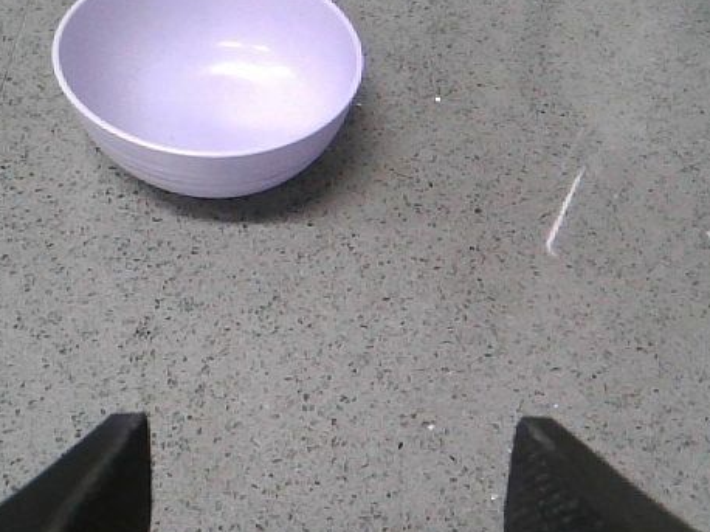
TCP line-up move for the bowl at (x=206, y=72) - left: 63 mm / up: 28 mm
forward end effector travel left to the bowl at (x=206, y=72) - 303 mm
